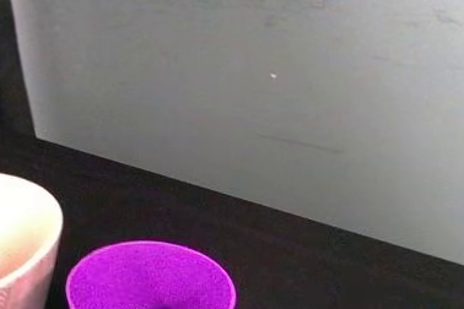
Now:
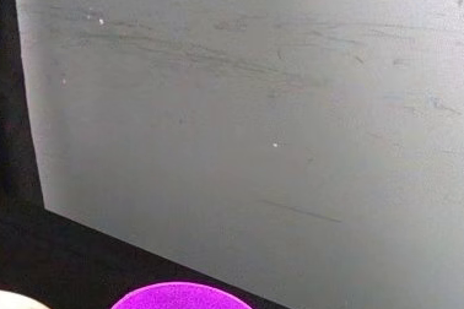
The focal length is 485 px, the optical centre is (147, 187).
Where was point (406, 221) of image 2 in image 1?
[411, 145]
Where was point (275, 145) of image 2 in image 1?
[274, 76]
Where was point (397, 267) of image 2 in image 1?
[401, 196]
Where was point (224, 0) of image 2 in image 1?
out of view
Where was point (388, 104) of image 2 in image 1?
[390, 22]
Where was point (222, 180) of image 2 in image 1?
[221, 118]
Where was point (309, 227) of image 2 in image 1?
[311, 160]
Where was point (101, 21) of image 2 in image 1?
out of view
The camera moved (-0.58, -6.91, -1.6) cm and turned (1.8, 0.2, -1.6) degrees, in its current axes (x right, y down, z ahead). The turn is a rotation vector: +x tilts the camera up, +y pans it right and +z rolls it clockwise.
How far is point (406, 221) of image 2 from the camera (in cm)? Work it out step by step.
Same point in image 1: (411, 145)
Lens distortion: small
Corrected for the turn = (411, 145) rotated by (-1.8, -0.2, 1.6) degrees = (409, 168)
Disparity in y = 168 - 221 = -53 px
Pixels from centre = 168 - 187 = -19 px
Depth = (focal length * move down - pixels from centre * move ahead) / disparity = (485 * (-6.91) - (-19) * (-1.6)) / (-53) = (-3351.35 - 30.4) / (-53) = -3381.75 / (-53) = 63.8 cm
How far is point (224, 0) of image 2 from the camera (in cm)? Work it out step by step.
Same point in image 1: out of view, so can't triangulate
Depth ~ 67.6 cm
